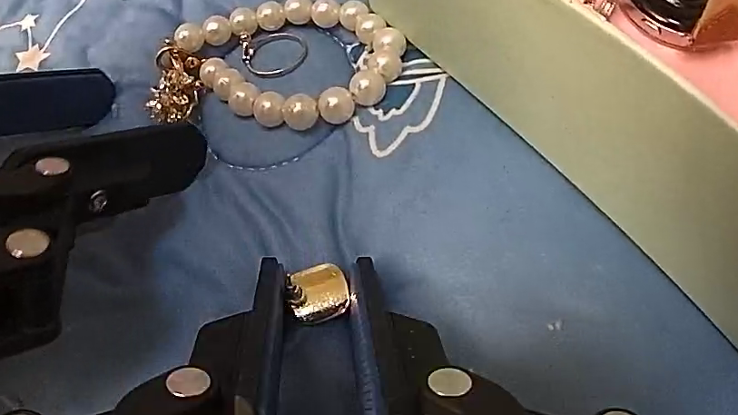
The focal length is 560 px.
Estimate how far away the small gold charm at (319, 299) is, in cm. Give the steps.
Actual size ≈ 1.2 cm
Opposite edges: (309, 268), (326, 321)
Size in the image = √((326 − 309)² + (321 − 268)²) = 56 px
Depth = focal length × actual size / size in the image = 560 × 1.2 / 56 = 12.0 cm
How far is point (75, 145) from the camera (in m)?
0.115
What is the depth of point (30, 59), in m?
0.185
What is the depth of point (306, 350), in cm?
11.2
